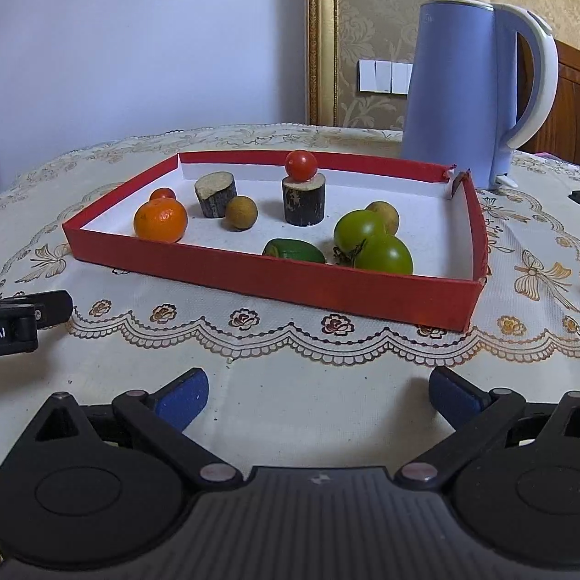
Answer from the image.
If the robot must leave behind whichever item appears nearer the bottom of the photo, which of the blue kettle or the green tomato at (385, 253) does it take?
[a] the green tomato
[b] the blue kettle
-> b
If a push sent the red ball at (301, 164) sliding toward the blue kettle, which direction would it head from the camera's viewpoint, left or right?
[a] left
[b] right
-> b
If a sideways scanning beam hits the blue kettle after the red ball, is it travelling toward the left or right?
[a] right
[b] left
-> a
